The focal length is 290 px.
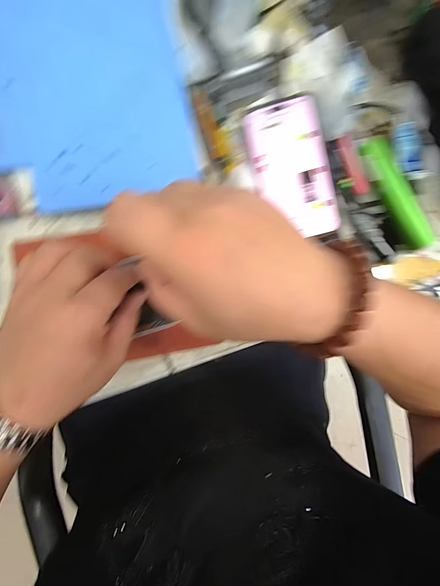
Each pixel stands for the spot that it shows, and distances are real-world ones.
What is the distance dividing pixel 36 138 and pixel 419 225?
16.89 inches

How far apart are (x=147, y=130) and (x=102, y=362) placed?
255mm

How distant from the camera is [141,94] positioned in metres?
0.323

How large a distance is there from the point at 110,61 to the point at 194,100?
0.325 feet

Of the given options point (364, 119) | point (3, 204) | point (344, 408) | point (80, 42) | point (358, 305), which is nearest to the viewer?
point (358, 305)

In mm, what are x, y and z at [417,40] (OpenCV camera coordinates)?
(246, -315, 360)

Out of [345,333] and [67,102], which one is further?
[67,102]

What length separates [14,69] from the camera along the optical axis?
0.291m

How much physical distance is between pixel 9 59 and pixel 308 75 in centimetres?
32.4

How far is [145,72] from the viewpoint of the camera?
0.327 metres

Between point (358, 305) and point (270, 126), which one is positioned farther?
point (270, 126)

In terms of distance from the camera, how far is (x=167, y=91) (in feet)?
1.078

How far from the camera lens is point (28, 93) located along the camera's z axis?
293 mm

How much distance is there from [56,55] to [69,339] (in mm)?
313

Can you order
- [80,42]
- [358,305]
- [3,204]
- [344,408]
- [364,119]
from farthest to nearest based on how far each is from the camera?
[344,408]
[364,119]
[80,42]
[3,204]
[358,305]

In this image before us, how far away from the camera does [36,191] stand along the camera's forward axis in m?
0.295

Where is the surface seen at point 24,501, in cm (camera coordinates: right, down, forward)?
(-27.4, 29.2, 40.4)

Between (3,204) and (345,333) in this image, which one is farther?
(3,204)

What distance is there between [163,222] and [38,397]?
0.153 metres

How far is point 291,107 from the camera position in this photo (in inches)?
12.90

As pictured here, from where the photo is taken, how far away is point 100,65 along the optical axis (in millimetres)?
317

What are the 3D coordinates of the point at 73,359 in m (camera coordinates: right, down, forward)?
(-0.100, 0.046, 0.197)

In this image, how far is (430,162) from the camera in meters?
0.377
